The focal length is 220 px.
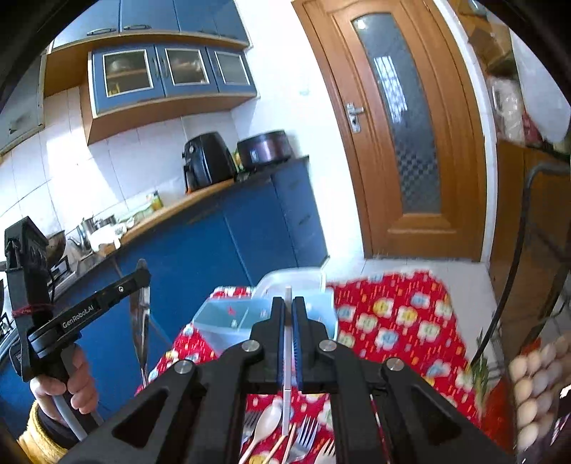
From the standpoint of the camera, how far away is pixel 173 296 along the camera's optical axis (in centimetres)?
68.1

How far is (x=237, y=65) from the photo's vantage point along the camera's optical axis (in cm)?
106.2

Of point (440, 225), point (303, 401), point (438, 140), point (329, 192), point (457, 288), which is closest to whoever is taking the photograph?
point (303, 401)

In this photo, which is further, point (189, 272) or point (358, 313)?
point (189, 272)

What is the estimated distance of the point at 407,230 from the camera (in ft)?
4.100

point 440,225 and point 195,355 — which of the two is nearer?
point 195,355

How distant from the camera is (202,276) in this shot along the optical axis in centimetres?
78.5

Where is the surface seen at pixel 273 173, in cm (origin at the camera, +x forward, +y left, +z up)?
(110.9, 6.5, 39.3)

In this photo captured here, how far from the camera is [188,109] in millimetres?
1027

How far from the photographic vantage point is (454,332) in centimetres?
25.9

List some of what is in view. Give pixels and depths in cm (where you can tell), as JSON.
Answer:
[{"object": "black air fryer", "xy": [207, 161], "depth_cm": 95.5}, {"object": "cream spoon", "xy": [266, 425], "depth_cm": 22.3}, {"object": "red flowered table", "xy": [400, 318], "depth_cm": 33.5}, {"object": "white utensil handle", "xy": [286, 357]}]

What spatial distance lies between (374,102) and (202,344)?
1.336 m

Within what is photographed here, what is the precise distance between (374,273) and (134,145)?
1.664m

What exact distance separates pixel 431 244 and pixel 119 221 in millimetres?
1797

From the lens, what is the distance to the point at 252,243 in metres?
1.003

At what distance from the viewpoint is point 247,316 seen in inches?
12.27

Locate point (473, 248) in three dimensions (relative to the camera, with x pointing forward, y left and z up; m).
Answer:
(1.011, -1.189, -0.004)

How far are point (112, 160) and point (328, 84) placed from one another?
4.201 ft
